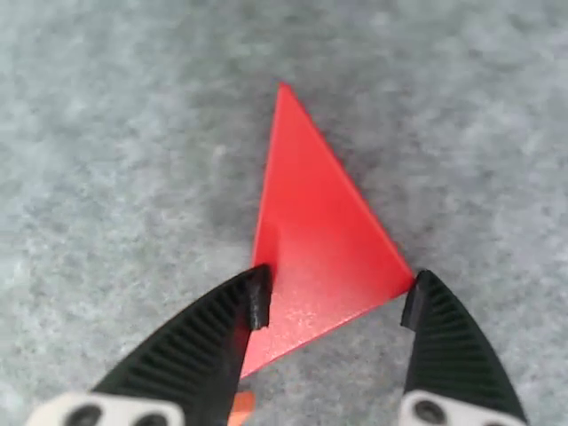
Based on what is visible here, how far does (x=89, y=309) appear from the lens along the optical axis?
4.87 inches

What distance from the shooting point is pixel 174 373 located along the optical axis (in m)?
0.08

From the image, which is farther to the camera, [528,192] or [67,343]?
[67,343]

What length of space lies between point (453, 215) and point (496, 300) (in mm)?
31

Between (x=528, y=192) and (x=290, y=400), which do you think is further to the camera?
(x=290, y=400)

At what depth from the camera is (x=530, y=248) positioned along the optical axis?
109 mm

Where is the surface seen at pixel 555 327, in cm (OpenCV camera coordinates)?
(7.8, 3.4, 11.9)

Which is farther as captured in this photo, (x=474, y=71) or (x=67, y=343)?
(x=67, y=343)

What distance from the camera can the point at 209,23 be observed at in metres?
0.09

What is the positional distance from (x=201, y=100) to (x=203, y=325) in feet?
0.18

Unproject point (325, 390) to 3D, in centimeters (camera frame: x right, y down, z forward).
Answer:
(1.1, 5.8, 13.2)

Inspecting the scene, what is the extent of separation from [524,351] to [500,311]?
1.8cm

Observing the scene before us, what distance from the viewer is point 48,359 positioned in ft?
0.43

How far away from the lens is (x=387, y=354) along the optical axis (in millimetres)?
125

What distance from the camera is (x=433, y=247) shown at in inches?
4.34

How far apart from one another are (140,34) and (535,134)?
97 mm

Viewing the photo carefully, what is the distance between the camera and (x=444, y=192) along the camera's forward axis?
0.341 ft

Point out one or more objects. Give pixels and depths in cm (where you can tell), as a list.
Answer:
- red triangle (311,231)
- grey carpet (107,133): 10.3 cm
